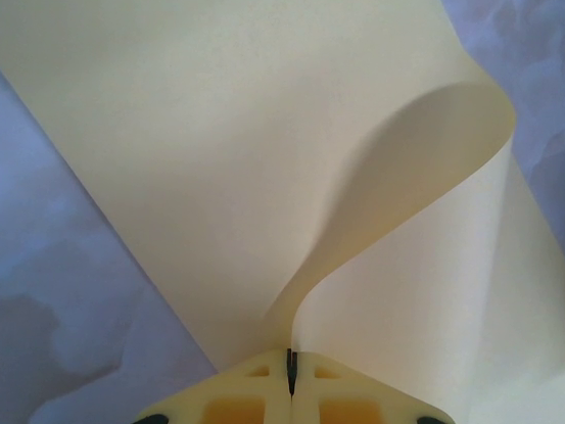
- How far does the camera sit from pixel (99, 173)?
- ~8.3 centimeters.
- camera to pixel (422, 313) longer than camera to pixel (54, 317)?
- Yes.
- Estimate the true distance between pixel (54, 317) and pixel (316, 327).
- ~5.7 centimeters.
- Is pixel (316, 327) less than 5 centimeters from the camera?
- No.
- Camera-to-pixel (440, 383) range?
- ~10.5 centimeters.
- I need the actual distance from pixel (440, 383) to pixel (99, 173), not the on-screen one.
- ~9.9 centimeters.
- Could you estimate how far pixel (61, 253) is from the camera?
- ~8.2 centimeters.
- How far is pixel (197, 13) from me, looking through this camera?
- ~8.9 centimeters.
